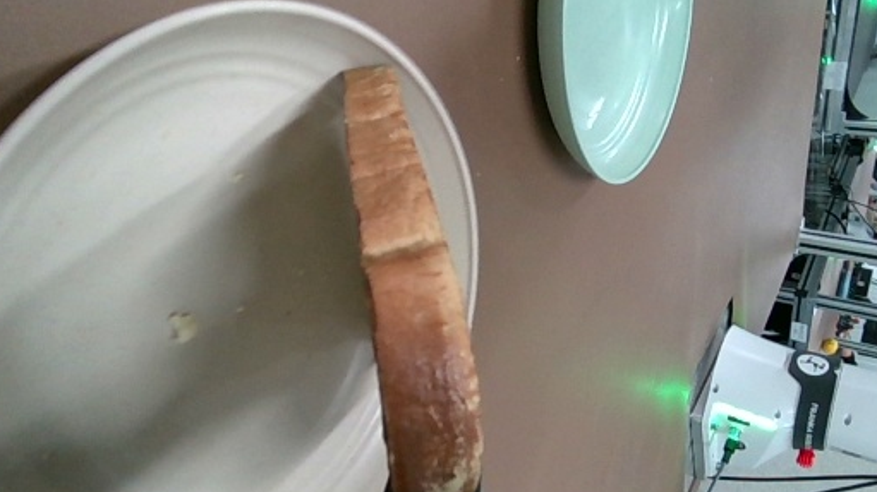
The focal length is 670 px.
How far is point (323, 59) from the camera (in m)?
0.22
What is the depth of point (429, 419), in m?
0.12
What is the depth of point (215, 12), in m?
0.18
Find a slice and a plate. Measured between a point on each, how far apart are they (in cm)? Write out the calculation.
Slice: pixel (411, 326), depth: about 11.9 cm
Plate: pixel (129, 345), depth: about 18.1 cm
Gap across the image: about 8.4 cm
Depth gap = 18.1 - 11.9 = 6.2 cm
Straight-line distance = sqrt(gap across the image^2 + depth gap^2) = sqrt(8.4^2 + 6.2^2) = 10.4 cm
